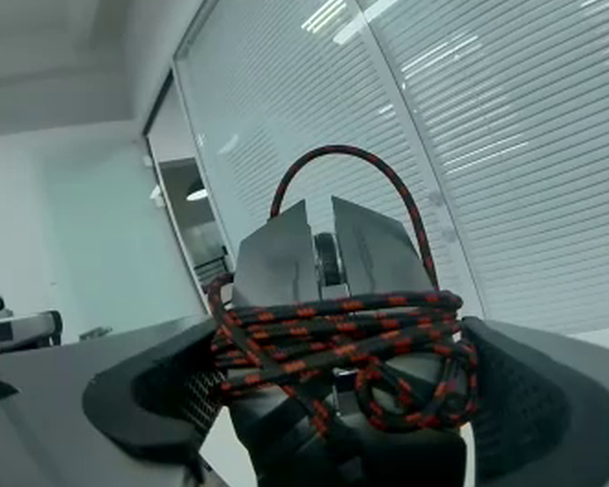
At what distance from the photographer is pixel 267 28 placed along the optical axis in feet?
2.924

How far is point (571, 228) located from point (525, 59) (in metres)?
0.421

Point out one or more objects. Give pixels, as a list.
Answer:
- dark mouse (335, 425)

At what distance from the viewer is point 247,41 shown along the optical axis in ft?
3.241

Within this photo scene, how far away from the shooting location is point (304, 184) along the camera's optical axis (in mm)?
1030

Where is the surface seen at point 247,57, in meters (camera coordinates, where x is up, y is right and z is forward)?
(0.786, -0.269, 1.020)

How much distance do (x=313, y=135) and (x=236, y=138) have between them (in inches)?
19.43

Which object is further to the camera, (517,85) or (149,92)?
(149,92)

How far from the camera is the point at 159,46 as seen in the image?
4.822 ft

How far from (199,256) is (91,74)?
317.0 centimetres

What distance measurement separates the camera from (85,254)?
1.889 meters

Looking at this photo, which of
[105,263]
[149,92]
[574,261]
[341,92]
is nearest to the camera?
[574,261]

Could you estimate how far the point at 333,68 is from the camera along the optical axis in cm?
76.6

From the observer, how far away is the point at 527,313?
0.617m

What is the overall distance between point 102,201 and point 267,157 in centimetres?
167.7

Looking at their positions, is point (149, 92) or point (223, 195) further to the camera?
point (149, 92)

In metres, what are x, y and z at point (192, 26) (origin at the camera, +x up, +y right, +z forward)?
(1.158, -0.669, 1.198)

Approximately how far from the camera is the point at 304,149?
0.970 metres
